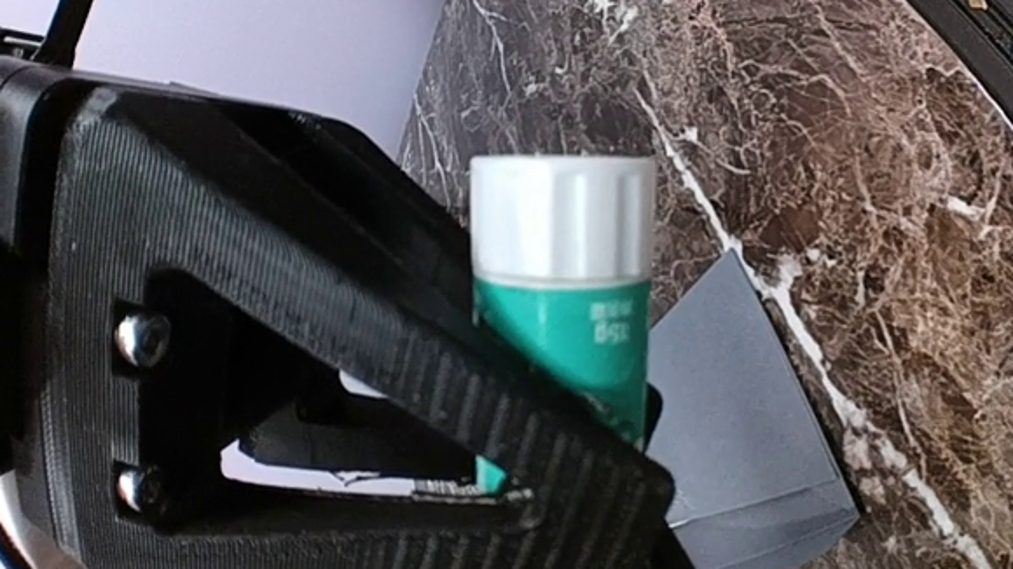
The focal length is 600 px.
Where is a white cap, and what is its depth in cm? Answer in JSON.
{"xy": [552, 217], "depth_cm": 7.1}
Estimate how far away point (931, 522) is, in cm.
13.4
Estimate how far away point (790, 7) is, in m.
0.19
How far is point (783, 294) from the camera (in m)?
0.20
